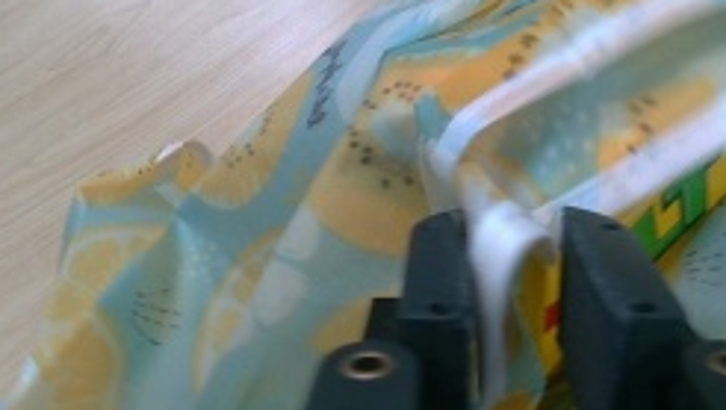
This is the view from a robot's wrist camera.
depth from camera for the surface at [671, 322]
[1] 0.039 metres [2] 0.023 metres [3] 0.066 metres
3

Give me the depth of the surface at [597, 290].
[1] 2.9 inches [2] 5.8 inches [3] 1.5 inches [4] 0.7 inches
1

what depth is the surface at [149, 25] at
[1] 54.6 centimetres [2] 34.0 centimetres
2

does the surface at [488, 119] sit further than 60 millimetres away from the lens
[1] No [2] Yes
2

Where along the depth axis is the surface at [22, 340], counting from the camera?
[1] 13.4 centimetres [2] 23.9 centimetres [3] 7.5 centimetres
2

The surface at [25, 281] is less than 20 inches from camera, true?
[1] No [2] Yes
2

